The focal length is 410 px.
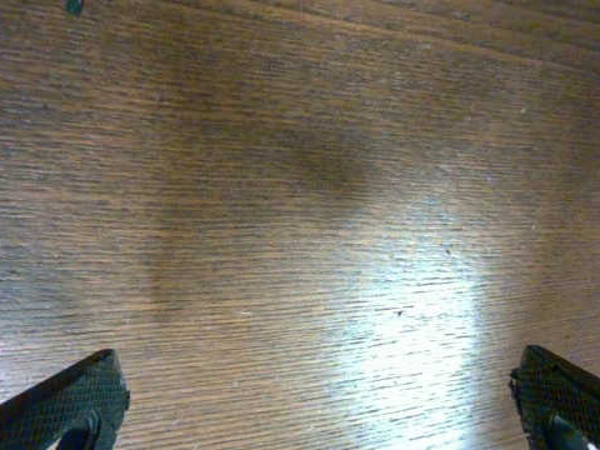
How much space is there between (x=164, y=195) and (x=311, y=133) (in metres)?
0.042

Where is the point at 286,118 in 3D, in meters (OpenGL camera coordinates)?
(-0.003, 0.028, -0.107)

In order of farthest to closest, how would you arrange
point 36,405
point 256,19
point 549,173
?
point 549,173, point 256,19, point 36,405

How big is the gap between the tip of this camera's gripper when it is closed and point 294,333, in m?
0.032

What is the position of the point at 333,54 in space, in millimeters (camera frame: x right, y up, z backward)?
(9, 44, -105)

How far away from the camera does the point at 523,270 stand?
0.141 m

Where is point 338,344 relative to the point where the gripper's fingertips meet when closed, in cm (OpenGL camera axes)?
(0.8, -0.5, -3.7)

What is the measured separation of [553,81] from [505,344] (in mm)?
95

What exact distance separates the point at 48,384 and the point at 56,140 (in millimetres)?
54

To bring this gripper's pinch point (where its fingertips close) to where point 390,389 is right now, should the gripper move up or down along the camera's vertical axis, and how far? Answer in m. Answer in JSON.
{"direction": "down", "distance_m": 0.025}

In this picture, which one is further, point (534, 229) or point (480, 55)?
point (534, 229)

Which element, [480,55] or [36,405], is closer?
[36,405]

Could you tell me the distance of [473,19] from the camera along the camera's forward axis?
0.363 feet

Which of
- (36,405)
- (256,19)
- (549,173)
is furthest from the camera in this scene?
(549,173)

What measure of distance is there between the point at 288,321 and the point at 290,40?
0.080 metres

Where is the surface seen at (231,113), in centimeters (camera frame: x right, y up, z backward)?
(-1.7, 2.8, -10.4)

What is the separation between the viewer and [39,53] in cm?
9.2

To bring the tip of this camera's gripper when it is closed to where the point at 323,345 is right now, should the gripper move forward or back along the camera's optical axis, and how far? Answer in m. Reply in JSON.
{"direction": "forward", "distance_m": 0.035}

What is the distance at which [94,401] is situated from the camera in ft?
0.280

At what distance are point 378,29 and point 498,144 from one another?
0.172 ft

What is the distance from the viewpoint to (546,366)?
80mm

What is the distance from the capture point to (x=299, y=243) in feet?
0.388

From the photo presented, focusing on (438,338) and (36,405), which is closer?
(36,405)

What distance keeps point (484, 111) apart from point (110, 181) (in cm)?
10.7

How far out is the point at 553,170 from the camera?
0.131 metres

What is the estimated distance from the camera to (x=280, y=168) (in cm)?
11.1

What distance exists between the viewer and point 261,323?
4.85 inches
